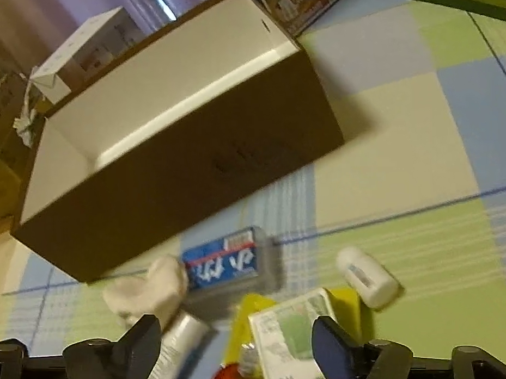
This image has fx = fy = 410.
quick q: the open brown box at pixel (210,155) or the white bottle, which is smaller in real life? Return JSON.
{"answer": "white bottle"}
Getting the green carton at pixel (292,367) to the open brown box at pixel (210,155) means moving it which way on screen, right or left? Return JSON.
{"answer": "left"}
Someone wants to drag the open brown box at pixel (210,155) to the white bottle. Do they drag it right or left in the picture? Return JSON.
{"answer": "right"}
